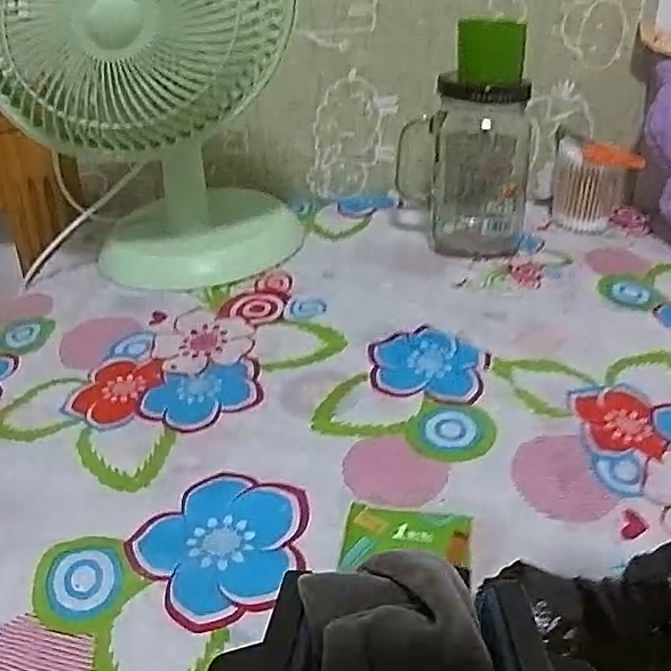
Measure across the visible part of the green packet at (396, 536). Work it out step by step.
Physical size ≈ 5.2 cm
Endpoints: (343, 536), (469, 537)
Size in pixels = √((469 − 343)² + (537 − 536)²) = 126 px
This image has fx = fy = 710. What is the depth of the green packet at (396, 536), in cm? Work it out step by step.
Distance from the camera = focal length × physical size ÷ size in pixels = 710 × 5.2 ÷ 126 = 29.3 cm
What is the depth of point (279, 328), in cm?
46.1
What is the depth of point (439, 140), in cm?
50.5
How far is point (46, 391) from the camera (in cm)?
40.4
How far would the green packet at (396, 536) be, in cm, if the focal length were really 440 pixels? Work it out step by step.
Distance from the camera = focal length × physical size ÷ size in pixels = 440 × 5.2 ÷ 126 = 18.2 cm
